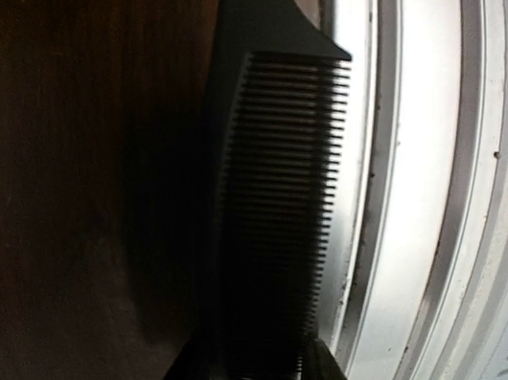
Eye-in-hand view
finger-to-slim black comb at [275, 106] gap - 7.5 cm
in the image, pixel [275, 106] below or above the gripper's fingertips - above
